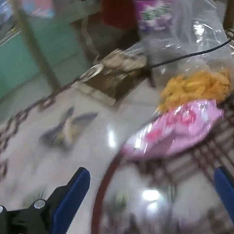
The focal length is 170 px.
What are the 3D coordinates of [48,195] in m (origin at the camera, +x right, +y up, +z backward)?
(-0.123, -0.127, -0.242)

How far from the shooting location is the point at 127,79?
1.031 feet

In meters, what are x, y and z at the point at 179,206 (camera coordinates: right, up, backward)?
(0.076, -0.116, -0.182)

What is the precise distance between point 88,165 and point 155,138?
120 mm

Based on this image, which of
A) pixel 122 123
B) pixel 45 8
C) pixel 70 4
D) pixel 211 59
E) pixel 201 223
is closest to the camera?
pixel 201 223

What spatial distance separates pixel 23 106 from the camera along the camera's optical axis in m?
1.794

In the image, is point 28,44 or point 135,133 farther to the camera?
point 28,44

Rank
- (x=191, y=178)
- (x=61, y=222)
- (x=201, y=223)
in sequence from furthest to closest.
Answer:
(x=191, y=178) → (x=201, y=223) → (x=61, y=222)

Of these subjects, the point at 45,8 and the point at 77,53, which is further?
the point at 77,53

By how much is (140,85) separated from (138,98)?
1.53 inches

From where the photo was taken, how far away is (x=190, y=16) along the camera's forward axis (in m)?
0.232

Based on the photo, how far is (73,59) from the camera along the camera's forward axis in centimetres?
92.2

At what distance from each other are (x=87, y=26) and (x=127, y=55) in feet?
1.687

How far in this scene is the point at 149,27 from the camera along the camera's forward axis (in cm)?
21.8

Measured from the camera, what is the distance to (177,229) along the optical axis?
0.535 ft

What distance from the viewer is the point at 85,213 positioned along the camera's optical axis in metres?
0.209

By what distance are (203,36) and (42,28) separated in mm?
759

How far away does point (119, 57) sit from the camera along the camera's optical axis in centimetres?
36.6

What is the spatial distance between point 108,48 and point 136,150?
78.4 centimetres

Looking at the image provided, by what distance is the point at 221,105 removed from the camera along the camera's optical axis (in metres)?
0.257

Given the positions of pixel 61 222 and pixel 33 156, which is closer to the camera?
pixel 61 222

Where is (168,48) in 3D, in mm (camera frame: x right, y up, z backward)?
(71, 102, -221)

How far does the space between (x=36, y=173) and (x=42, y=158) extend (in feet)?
0.101
